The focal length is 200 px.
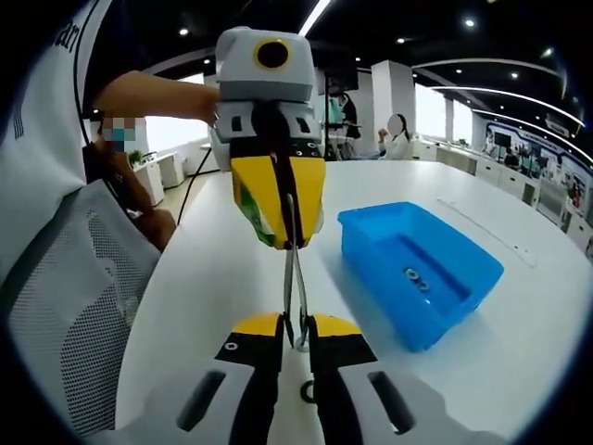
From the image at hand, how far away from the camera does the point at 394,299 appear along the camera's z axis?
0.14m

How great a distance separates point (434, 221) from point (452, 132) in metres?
6.20

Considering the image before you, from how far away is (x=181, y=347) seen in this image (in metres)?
0.12

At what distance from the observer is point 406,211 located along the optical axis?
24.3 centimetres

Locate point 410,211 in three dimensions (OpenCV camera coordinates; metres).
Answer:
(0.157, -0.021, 0.240)

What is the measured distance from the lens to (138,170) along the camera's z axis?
2.19 meters

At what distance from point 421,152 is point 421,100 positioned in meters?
2.36

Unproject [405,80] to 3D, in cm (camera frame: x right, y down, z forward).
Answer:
(231.7, -317.7, 286.2)

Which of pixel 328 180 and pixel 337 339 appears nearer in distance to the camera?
pixel 337 339

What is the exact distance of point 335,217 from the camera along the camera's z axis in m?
0.33

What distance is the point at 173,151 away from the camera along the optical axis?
3.55 m

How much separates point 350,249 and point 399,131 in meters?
2.16

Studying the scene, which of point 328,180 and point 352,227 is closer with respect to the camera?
point 352,227

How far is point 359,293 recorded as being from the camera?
18.0cm

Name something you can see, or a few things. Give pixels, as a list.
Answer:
- small dark ring (304, 391)

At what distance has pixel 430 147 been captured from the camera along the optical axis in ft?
7.86

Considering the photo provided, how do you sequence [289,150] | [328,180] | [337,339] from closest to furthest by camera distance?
[337,339] < [289,150] < [328,180]

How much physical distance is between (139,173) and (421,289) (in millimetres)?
3496
